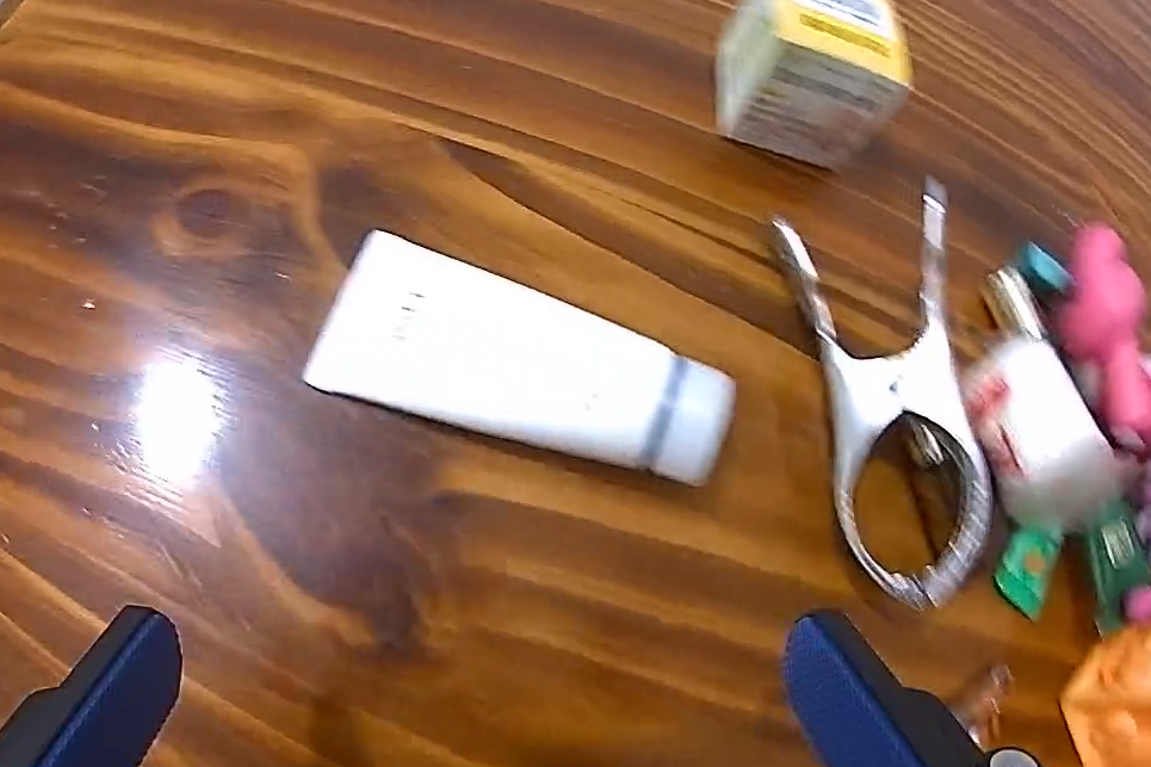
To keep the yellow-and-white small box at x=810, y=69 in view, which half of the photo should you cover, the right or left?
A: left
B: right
A: left
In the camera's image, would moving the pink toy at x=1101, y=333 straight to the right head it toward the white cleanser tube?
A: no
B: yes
A: no
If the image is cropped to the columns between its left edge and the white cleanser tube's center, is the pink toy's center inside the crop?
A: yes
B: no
B: no
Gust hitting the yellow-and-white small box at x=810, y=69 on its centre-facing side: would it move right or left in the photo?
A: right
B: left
A: right
